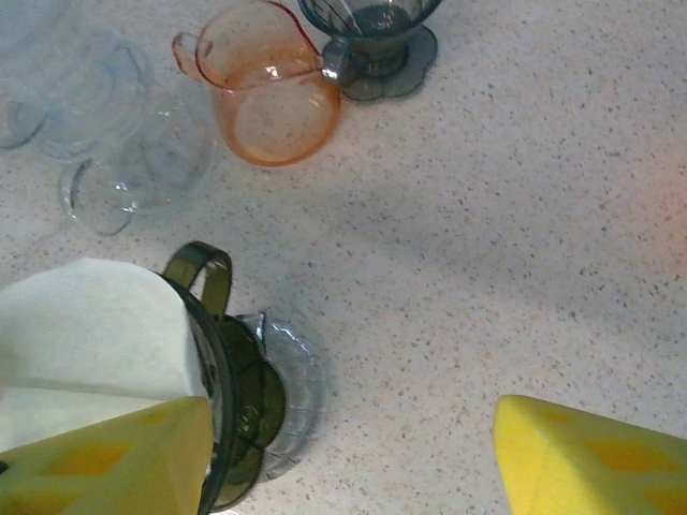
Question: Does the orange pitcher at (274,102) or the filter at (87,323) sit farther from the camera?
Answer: orange pitcher

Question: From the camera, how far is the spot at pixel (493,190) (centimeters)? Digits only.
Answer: 31.9

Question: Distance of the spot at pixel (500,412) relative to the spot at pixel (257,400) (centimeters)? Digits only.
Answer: 13.8

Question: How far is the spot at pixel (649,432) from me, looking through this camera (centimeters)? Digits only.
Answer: 7.0

